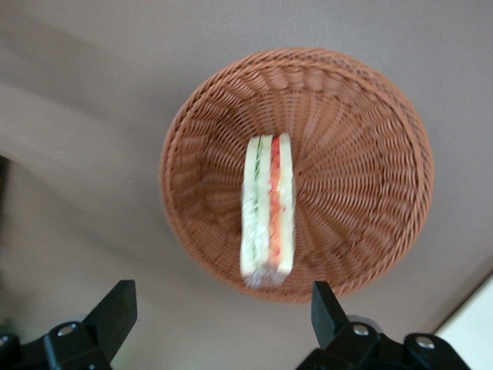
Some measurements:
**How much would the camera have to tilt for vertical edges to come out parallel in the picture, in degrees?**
69

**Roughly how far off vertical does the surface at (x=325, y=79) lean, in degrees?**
27

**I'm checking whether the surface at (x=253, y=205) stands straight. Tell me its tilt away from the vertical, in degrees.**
47

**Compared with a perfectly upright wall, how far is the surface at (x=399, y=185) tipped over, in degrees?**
26

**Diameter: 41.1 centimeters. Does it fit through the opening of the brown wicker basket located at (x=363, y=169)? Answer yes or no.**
No

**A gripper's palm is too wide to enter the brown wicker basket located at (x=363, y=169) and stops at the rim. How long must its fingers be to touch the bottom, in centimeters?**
4.3

